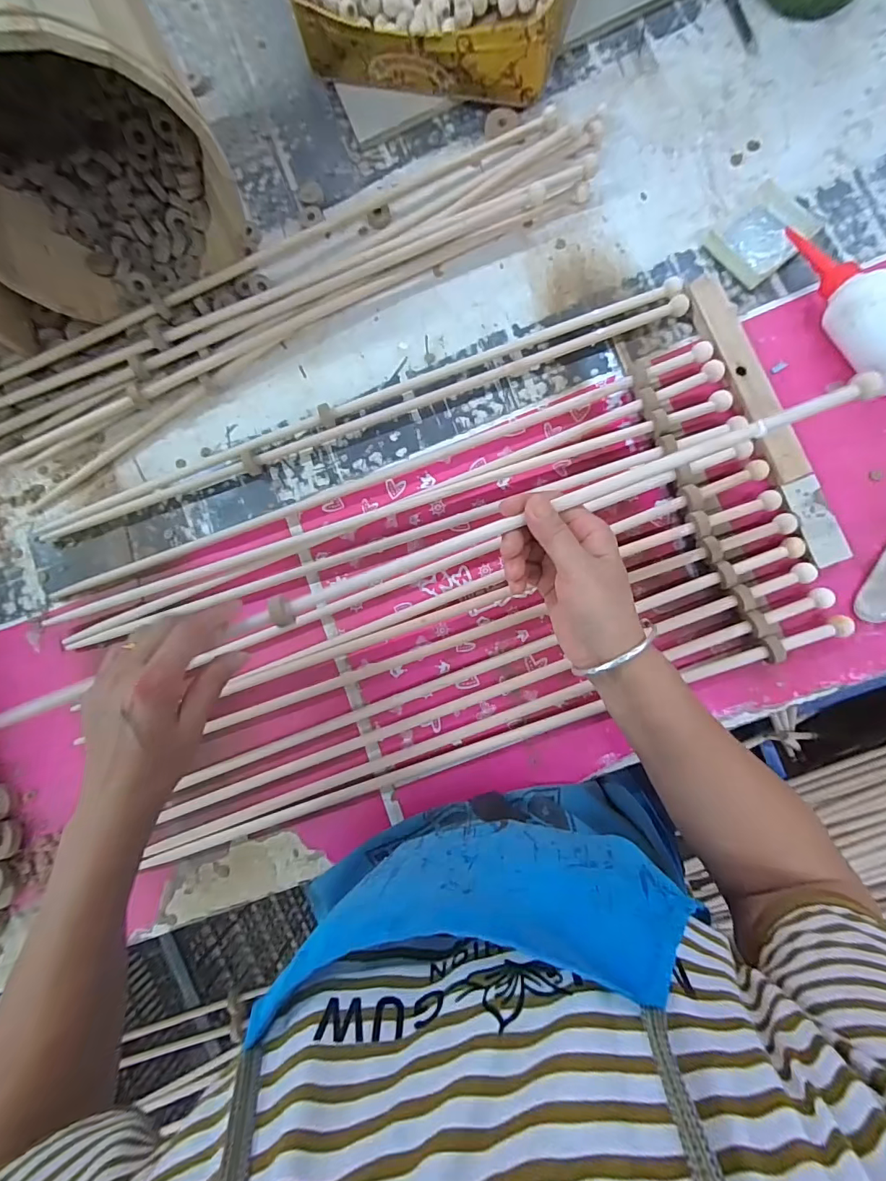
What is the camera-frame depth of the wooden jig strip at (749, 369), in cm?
43.0
